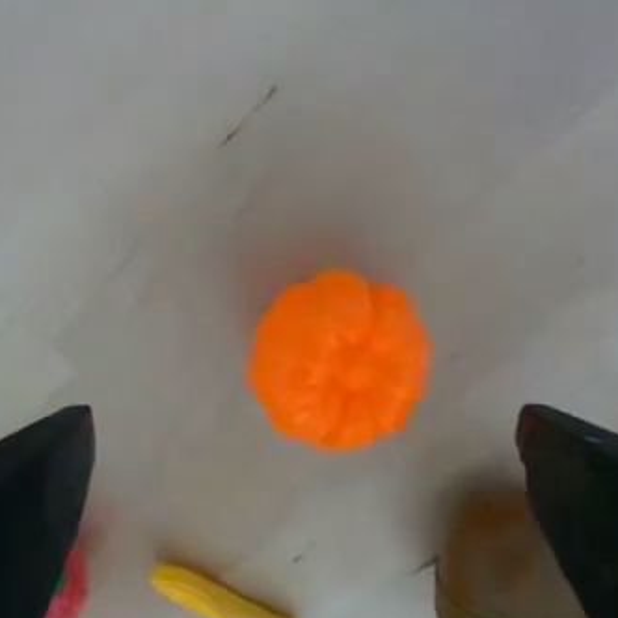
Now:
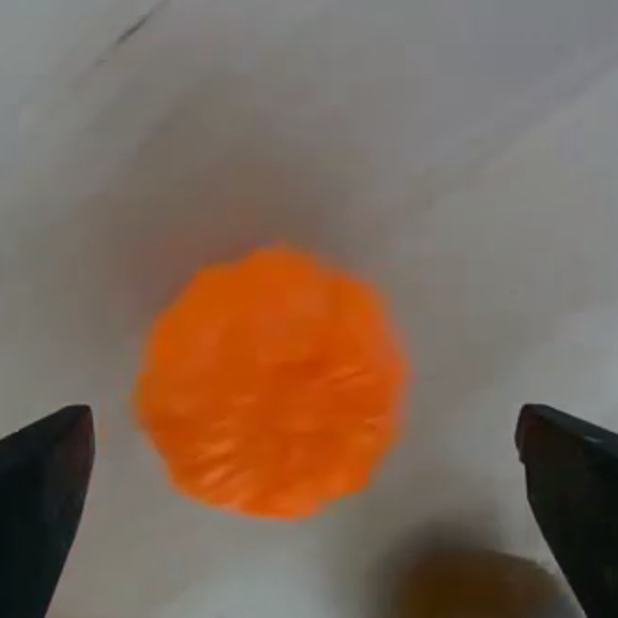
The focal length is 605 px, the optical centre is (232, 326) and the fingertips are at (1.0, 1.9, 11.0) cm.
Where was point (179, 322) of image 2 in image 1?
[276, 318]
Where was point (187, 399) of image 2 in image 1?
[283, 369]
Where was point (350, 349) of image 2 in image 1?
[387, 340]
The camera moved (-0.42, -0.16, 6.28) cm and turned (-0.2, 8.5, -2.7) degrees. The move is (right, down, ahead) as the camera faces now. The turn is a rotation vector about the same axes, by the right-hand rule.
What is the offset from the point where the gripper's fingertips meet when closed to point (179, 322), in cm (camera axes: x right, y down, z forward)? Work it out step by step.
Same point in image 1: (276, 318)
Lens distortion: small
Corrected for the turn = (276, 318) rotated by (0.2, -8.5, 2.7) degrees = (186, 316)
Disparity in x = 186 − 179 = 7 px, too small to triangulate
Estimated depth ≈ 13.4 cm
Right of the camera = (x − centre x) × depth ÷ focal length = (179 − 232) × 13.4 ÷ 605 = -1.2 cm
Down from the camera = (y − centre y) × depth ÷ focal length = (322 − 326) × 13.4 ÷ 605 = -0.1 cm
Offset = (right, down, depth) − fingertips = (-1.2, -0.1, 13.4) − (1.0, 1.9, 11.0) = (-2.2, -2.0, 2.4) cm
Would the fingertips close on that exact spot? no
